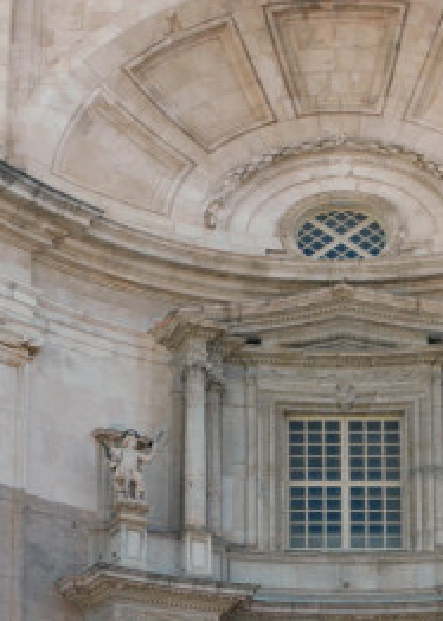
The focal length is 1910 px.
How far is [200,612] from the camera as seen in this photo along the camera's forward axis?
2874 cm

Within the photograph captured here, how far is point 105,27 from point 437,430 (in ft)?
27.9

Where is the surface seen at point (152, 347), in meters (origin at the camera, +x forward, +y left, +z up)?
(30.94, 1.10, -0.60)

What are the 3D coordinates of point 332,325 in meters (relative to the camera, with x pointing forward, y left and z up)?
(31.38, -1.83, -0.25)

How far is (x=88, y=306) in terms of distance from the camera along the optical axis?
30485 millimetres

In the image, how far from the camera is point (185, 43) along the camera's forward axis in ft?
106

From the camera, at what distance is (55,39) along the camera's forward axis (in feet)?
104

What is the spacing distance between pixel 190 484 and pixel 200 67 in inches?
290

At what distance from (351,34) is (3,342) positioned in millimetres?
8624

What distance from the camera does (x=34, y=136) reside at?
30.8 m

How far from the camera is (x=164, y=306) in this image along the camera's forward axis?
103 ft

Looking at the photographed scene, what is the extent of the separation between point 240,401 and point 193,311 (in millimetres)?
1838

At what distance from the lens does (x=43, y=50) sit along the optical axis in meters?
31.6

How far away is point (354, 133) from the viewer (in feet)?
110

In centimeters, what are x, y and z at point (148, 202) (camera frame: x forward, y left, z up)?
(3236, 122, 180)

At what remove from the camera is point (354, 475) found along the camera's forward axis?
103ft

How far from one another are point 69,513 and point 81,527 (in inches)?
11.2

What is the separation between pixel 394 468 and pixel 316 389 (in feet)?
5.99
